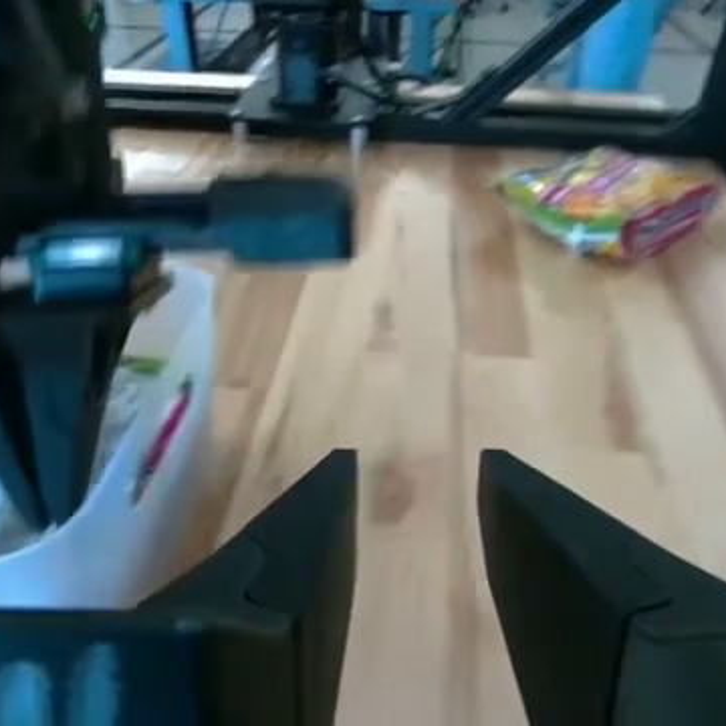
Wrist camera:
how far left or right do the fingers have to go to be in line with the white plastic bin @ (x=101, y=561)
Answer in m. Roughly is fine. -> It comes to 0.09 meters to the left.
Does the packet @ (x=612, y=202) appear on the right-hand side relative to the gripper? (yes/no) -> yes
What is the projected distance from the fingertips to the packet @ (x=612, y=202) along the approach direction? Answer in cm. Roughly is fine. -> I'd say 33 centimeters.
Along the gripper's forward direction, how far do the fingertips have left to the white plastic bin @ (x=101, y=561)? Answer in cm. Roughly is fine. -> The white plastic bin @ (x=101, y=561): 7 centimeters.
